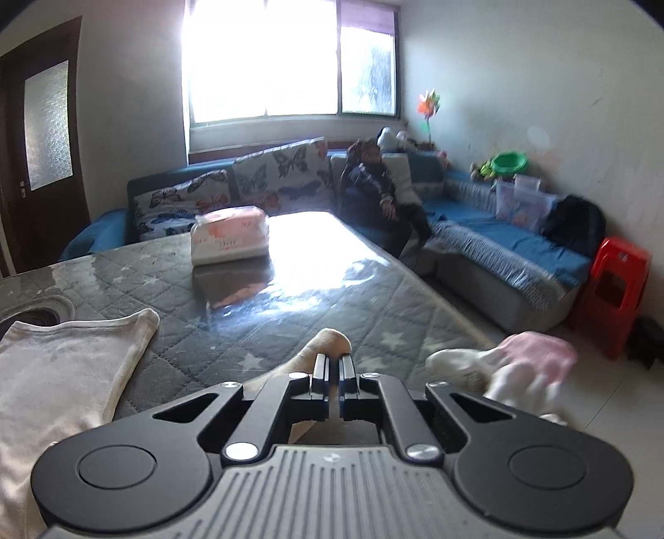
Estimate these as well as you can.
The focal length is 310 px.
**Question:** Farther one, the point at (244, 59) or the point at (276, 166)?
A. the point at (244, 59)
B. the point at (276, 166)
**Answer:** A.

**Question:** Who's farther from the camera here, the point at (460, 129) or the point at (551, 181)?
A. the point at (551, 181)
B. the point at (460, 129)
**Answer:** B.

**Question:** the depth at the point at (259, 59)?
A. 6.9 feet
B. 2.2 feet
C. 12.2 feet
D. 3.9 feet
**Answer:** A.

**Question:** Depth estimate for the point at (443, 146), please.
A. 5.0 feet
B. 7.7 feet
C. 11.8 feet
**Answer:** B.

